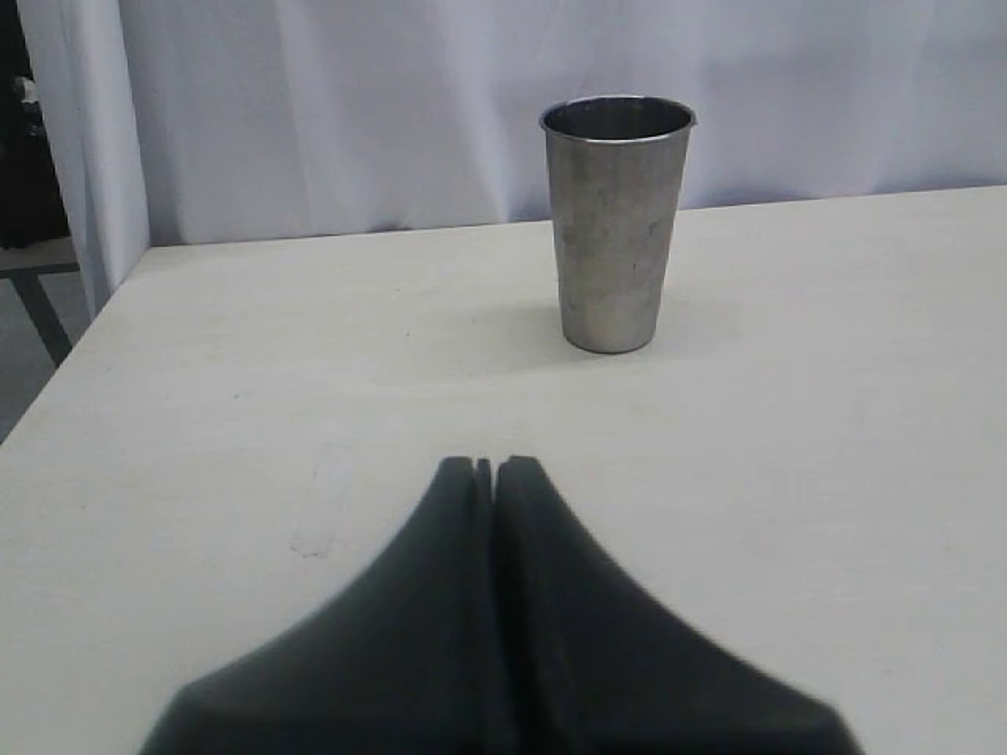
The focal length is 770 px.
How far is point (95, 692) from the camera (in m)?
0.31
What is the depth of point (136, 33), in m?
0.57
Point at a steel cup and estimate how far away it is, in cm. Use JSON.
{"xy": [616, 222], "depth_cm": 43.9}
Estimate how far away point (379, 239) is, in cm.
66.0
